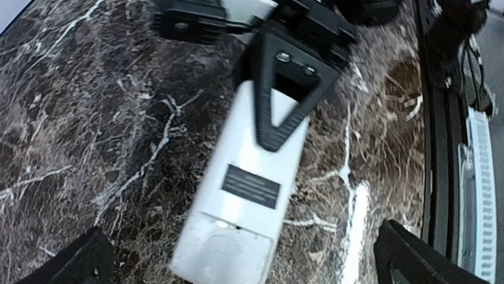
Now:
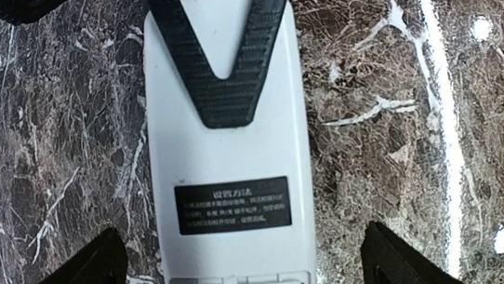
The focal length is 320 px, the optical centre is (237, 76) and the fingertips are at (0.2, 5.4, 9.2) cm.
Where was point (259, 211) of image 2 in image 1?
[263, 195]
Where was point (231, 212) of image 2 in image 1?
[249, 189]
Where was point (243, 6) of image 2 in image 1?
[291, 105]
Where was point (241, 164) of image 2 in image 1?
[263, 169]
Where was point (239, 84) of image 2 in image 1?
[280, 132]
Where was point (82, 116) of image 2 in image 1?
[96, 132]
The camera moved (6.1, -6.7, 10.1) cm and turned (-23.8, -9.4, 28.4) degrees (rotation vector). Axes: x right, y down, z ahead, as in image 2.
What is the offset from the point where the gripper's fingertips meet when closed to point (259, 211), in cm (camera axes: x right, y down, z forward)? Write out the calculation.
Match in image 1: (263, 195)
Lens distortion: small
Without the rotation = (263, 195) rotated by (23.8, 9.4, -28.4) degrees = (334, 25)
Shift in y = 25 - 211 = -186 px
Pixels from centre = 25 - 76 = -51 px
Depth = (focal length * move down - pixels from centre * move ahead) / shift = (320 * (-6.7) - (-51) * 10.1) / (-186) = (-2144 - (-515.1)) / (-186) = -1628.9 / (-186) = 8.8 cm
Right of the camera ≈ 0.6 cm
Down from the camera ≈ 3.9 cm
From the fingertips = (right, down, depth) - fingertips = (0.6, 3.9, 8.8) - (0.2, 5.4, 9.2) = (0.4, -1.5, -0.4) cm
Between the fingers? maybe
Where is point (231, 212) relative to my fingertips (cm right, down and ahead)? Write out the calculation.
Match in image 1: (249, 189)
Lens distortion: small
Without the rotation = (249, 189) rotated by (23.8, 9.4, -28.4) degrees = (319, 26)
Shift in y = 26 - 212 = -186 px
Pixels from centre = 26 - 76 = -50 px
Depth = (focal length * move down - pixels from centre * move ahead) / shift = (320 * (-6.7) - (-50) * 10.1) / (-186) = (-2144 - (-505)) / (-186) = -1639 / (-186) = 8.8 cm
Right of the camera ≈ -0.2 cm
Down from the camera ≈ 4.0 cm
From the fingertips = (right, down, depth) - fingertips = (-0.2, 4.0, 8.8) - (0.2, 5.4, 9.2) = (-0.4, -1.4, -0.4) cm
Between the fingers? maybe
